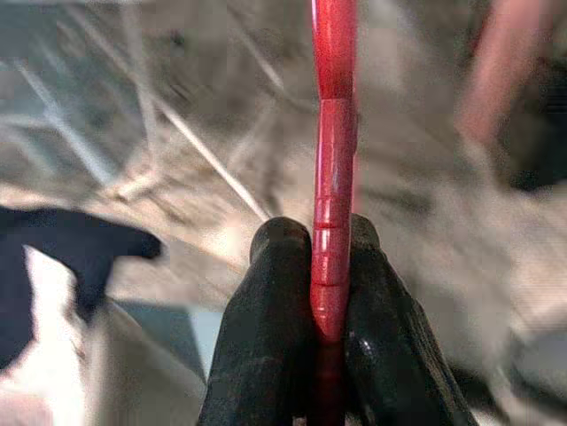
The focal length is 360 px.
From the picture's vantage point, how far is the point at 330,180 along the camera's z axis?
6.2 centimetres

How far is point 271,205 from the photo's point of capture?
0.99 m

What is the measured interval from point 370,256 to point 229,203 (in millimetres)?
966

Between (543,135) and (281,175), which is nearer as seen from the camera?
(543,135)

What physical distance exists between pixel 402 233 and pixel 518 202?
0.30 metres

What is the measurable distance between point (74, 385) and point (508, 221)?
922 mm

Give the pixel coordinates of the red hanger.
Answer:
(333,177)

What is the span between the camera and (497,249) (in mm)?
828

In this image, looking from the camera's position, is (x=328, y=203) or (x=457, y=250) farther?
(x=457, y=250)

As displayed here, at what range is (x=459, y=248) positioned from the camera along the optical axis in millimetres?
840

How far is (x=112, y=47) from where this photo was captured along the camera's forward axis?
0.70 meters

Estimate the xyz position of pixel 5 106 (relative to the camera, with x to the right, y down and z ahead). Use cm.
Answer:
(-79.2, -29.6, 101.3)

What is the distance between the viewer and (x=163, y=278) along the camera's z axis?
3.047 feet

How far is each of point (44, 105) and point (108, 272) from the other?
95.8cm

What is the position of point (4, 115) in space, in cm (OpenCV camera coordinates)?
(-78.6, -26.8, 100.2)

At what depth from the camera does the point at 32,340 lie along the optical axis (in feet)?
0.94

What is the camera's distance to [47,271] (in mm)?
277
